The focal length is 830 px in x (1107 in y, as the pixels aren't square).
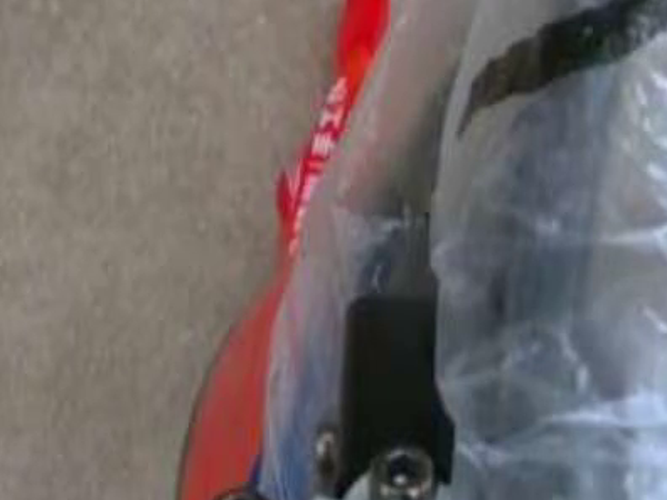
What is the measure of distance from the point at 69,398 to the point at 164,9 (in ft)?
0.619

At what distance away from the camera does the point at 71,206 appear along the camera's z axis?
17.75 inches

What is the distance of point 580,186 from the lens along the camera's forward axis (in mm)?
95

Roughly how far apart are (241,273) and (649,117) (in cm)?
37.6

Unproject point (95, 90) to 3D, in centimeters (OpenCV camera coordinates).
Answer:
(-13.4, -6.8, 47.7)

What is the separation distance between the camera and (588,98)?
0.095 m

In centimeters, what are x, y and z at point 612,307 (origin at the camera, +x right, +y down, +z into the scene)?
(3.2, 0.5, 9.2)

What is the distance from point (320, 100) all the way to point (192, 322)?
0.134m

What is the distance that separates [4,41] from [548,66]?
1.432 ft

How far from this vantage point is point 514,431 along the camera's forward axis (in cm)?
9.4

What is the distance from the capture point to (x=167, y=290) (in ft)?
1.463

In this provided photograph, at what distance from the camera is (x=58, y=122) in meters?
0.466

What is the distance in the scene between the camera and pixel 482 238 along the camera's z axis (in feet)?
0.327

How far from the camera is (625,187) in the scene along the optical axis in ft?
0.303

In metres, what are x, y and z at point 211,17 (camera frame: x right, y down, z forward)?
(-0.073, -0.106, 0.509)

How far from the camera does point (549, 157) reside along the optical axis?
97mm
